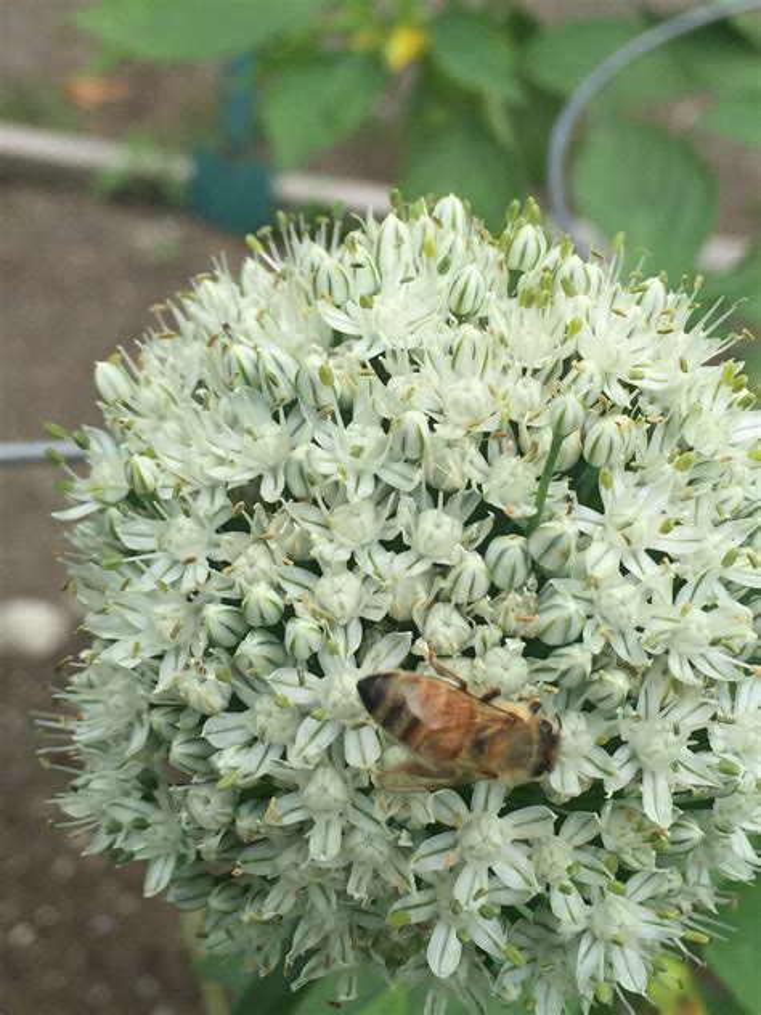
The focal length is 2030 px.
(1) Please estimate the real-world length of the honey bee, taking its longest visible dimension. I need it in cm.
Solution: It measures roughly 1.3 cm.
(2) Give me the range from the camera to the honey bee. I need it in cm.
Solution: Depth: 13.1 cm.
